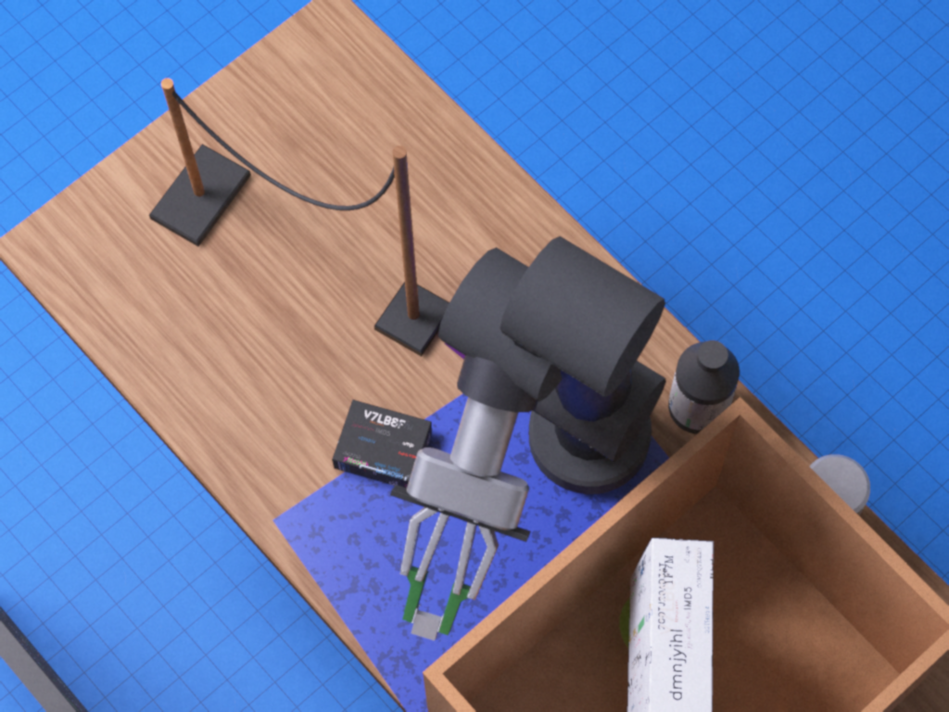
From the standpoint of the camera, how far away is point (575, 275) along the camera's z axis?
169.7 centimetres

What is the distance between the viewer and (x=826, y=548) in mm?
1968

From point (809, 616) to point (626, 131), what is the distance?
4.317 ft

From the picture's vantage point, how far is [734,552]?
2.089 meters

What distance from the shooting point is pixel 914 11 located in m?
3.296

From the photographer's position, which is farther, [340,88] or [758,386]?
[758,386]

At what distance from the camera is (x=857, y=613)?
6.630 feet

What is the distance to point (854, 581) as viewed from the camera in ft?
6.455

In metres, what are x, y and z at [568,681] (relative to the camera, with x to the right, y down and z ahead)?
(0.095, 0.329, 2.040)

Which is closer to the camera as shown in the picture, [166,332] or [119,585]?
[166,332]

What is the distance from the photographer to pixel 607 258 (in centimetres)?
221.7

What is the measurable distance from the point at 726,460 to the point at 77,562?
1.262 m

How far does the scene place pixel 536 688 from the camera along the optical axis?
2037mm

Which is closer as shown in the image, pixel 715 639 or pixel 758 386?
pixel 715 639

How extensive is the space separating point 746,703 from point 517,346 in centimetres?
50.7

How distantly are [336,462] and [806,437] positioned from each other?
3.682 feet

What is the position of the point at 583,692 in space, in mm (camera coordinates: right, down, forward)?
(110, 340, 2035)
